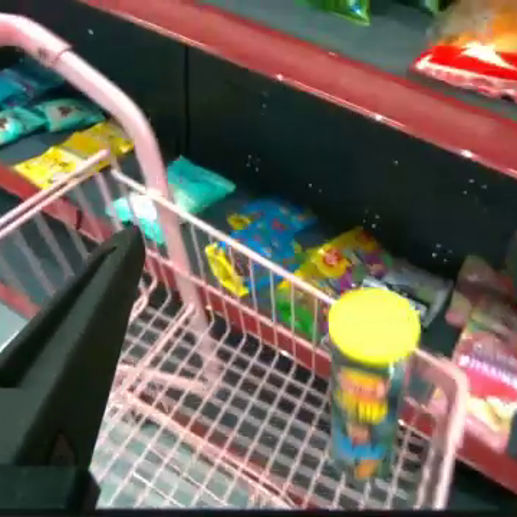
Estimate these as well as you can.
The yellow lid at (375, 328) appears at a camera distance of 35.5 cm.
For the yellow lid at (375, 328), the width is 6.8 cm.
